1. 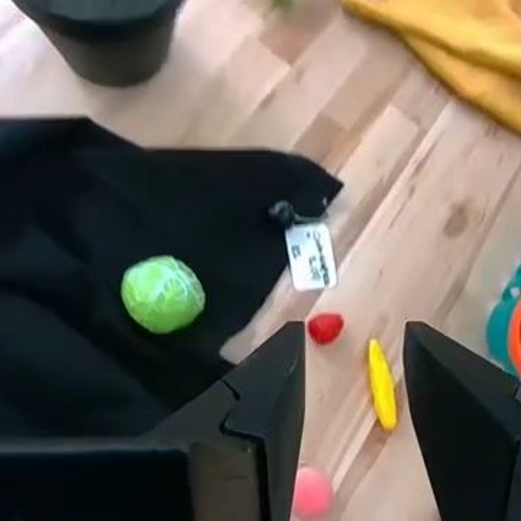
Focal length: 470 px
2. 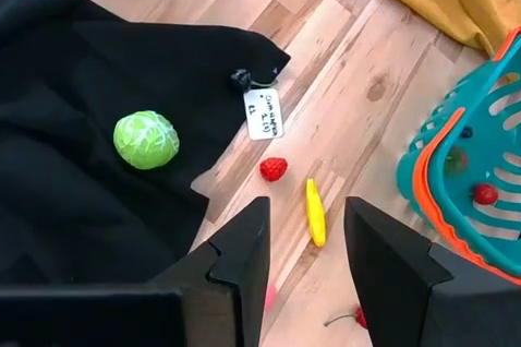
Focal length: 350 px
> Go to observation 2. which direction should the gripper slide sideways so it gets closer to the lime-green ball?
left
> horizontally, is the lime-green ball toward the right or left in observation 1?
left
